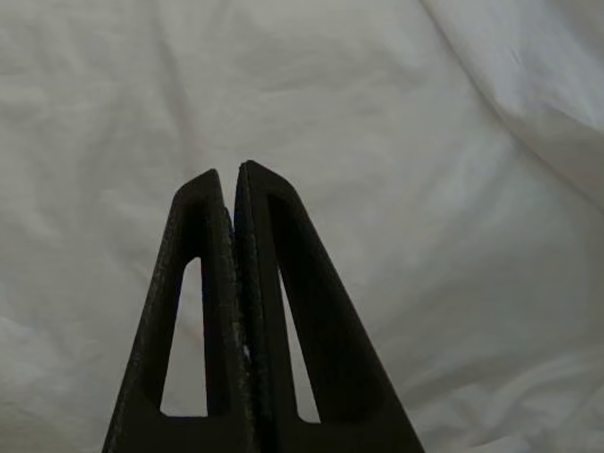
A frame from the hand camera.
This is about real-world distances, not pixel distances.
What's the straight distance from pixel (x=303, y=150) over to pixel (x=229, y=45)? 3.0 in
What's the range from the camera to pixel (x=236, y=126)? 17.4 in
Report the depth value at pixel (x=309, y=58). 17.4 in
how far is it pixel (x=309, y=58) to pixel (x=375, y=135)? 2.3 in
